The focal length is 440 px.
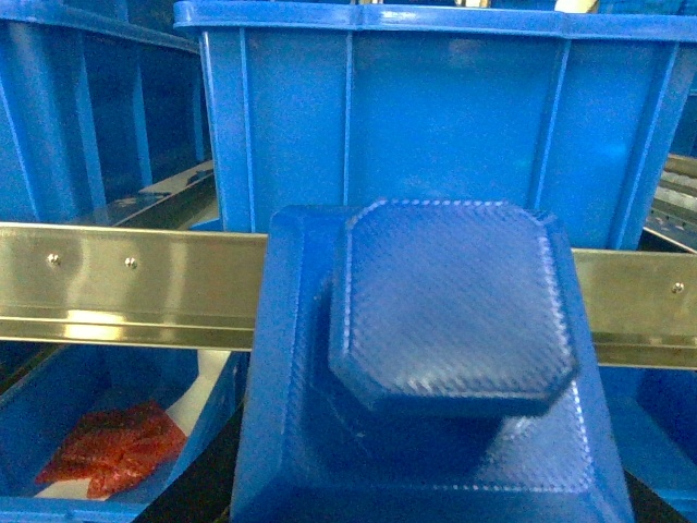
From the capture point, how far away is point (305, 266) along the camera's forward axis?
0.07 metres

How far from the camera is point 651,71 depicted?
284 mm

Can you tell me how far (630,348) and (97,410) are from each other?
922 millimetres

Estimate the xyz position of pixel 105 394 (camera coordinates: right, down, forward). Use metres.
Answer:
(-0.523, 0.254, 0.906)

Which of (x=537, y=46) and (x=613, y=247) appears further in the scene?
(x=613, y=247)

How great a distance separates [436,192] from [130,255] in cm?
22.2

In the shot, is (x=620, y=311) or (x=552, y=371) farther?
(x=620, y=311)

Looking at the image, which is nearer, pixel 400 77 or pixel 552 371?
pixel 552 371

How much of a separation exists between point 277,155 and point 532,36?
17.5cm

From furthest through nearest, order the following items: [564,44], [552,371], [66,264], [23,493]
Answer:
1. [23,493]
2. [66,264]
3. [564,44]
4. [552,371]

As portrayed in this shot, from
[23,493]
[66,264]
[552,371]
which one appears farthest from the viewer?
[23,493]

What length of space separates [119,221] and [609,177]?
0.36 metres

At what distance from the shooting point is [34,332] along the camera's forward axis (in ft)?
1.08

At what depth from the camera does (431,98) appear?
0.940ft

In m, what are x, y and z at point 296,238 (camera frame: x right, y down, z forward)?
(-0.010, -0.005, 0.070)

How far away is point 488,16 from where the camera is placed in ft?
0.85

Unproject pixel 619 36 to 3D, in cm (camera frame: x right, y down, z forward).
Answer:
(15.6, -14.2, 26.3)

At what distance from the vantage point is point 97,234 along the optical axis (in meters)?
0.31

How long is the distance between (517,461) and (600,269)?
302 millimetres

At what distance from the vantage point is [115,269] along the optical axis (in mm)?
319

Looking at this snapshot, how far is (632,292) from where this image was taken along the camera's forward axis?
0.33m

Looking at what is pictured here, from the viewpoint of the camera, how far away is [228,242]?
31.0cm

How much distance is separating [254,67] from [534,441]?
0.905 ft
